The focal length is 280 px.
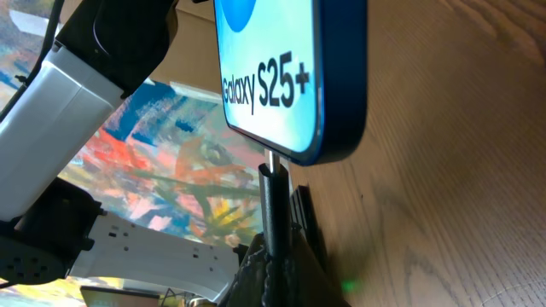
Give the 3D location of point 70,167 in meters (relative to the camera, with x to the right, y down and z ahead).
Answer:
(-0.742, 0.057, 1.019)

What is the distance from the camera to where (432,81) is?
340mm

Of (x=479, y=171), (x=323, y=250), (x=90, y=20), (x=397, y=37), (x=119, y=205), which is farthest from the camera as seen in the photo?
(x=119, y=205)

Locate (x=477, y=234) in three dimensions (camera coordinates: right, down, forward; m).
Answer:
(0.194, 0.077, 0.257)

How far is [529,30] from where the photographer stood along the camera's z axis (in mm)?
252

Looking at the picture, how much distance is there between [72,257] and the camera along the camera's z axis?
297mm

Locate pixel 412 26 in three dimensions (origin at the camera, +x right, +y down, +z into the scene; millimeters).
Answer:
(204, -180, 394)

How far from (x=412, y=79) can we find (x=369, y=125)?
9.4 cm

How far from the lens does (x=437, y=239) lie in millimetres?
293

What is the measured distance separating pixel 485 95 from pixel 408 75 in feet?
0.40

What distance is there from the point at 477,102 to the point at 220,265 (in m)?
0.38

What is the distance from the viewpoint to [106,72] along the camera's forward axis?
19.9 cm

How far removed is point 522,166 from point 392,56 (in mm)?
245

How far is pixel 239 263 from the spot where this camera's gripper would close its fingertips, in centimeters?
35.3

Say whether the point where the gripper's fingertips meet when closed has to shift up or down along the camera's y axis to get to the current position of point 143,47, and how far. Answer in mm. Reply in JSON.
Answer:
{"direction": "up", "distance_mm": 109}

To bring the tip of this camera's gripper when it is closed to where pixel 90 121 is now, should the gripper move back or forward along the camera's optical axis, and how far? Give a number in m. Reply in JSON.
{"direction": "forward", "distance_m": 0.124}

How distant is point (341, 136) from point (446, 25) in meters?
0.40

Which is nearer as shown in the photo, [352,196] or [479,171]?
[479,171]

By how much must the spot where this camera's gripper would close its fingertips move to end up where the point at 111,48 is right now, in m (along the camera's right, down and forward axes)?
(-0.110, -0.107, 0.096)

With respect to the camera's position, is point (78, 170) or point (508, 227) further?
point (78, 170)

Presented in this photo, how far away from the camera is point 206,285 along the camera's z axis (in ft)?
1.22

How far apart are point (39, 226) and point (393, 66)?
0.49m

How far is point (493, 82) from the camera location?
271 millimetres

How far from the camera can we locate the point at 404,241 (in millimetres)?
331

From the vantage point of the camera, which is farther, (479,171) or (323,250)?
(323,250)

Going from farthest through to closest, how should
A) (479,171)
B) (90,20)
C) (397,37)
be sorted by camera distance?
(397,37) > (479,171) > (90,20)

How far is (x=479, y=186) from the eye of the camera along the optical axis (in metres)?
0.26
